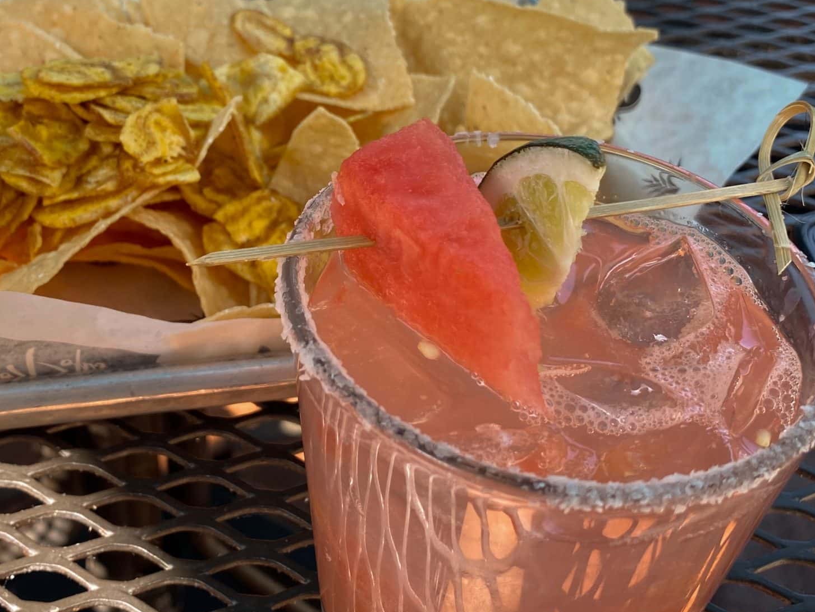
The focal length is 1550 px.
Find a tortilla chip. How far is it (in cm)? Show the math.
Pixel: (520, 57)
Opposite edges: (393, 19), (621, 82)
Span in the image = √((621 − 393)² + (82 − 19)²) = 237 px
Actual span ≈ 6.5 cm
Depth = focal length × actual span / span in the image = 1550 × 6.5 / 237 = 42.5 cm
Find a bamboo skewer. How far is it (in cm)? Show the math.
Pixel: (623, 209)
Opposite edges: (192, 265), (813, 170)
Span in the image = √((813 − 192)² + (265 − 170)²) = 628 px
Actual span ≈ 10.6 cm
Depth = focal length × actual span / span in the image = 1550 × 10.6 / 628 = 26.2 cm
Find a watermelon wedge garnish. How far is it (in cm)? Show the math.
Pixel: (439, 257)
Opposite edges: (367, 144), (537, 409)
Span in the image = √((537 − 367)² + (409 − 144)²) = 315 px
Actual span ≈ 5.2 cm
Depth = focal length × actual span / span in the image = 1550 × 5.2 / 315 = 25.6 cm
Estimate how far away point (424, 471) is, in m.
0.241
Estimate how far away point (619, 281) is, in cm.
28.9
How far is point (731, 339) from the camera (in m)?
0.279
